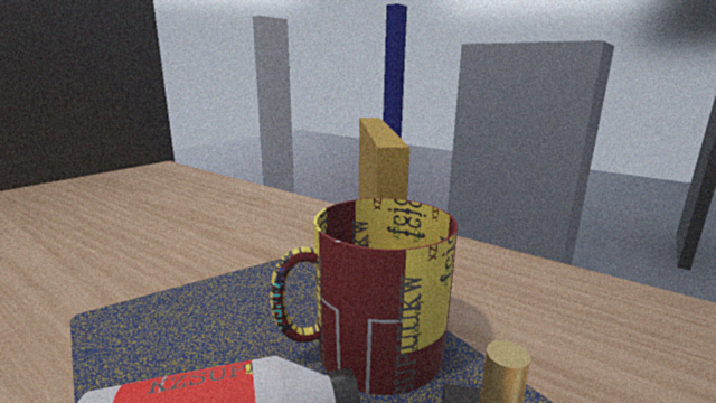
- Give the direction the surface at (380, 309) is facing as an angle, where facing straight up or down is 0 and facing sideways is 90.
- 90 deg
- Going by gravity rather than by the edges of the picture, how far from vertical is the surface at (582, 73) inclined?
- 0 deg
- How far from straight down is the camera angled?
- 72 deg
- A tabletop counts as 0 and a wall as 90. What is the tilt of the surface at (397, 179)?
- 90 deg
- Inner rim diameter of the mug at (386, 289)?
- 9.3 centimeters
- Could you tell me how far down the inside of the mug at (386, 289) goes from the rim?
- 10.1 centimeters
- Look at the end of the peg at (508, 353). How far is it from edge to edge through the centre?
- 2.0 centimeters
